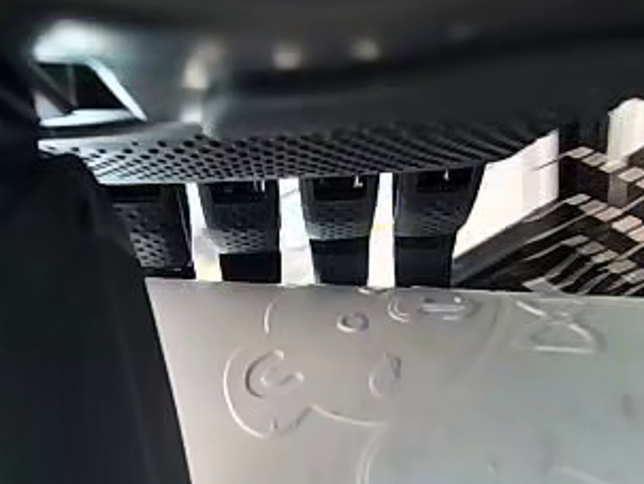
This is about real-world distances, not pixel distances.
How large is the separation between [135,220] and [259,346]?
0.107ft

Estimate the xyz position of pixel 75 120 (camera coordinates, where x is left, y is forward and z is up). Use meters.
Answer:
(0.026, 0.070, 0.013)

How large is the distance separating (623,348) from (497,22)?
5.8 cm

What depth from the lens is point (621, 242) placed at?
60.2 centimetres

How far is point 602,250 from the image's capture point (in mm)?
603

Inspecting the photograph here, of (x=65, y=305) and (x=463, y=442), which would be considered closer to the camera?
(x=65, y=305)

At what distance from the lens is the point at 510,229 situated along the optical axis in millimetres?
662

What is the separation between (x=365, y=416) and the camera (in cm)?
8.8

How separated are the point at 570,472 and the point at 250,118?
2.33 inches

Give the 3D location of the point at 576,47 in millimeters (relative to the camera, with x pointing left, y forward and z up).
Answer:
(-20, 52, 15)

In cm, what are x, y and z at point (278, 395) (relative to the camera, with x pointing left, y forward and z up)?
(0.7, 9.2, -2.3)

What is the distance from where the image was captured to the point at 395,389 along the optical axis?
0.298ft

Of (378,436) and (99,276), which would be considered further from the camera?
(378,436)

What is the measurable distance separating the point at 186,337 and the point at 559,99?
6.8 centimetres

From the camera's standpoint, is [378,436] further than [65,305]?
Yes

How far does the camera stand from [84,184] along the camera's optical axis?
0.055 meters

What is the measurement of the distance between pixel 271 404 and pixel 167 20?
0.059m

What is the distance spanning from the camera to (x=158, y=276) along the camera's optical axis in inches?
4.82

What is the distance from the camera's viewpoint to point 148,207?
0.364 feet

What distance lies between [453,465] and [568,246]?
582mm

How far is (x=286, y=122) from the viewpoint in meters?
0.063
